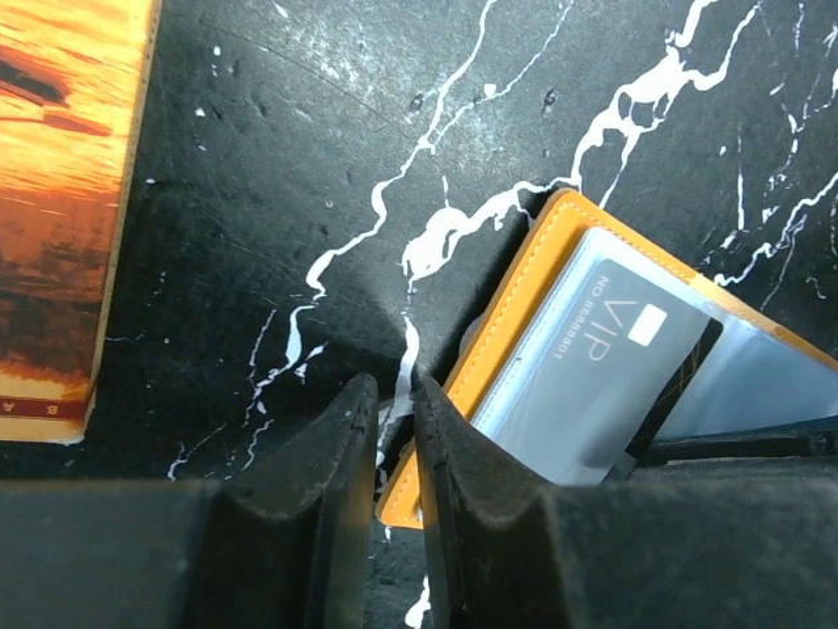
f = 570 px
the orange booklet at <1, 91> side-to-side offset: 2.4 in to the left
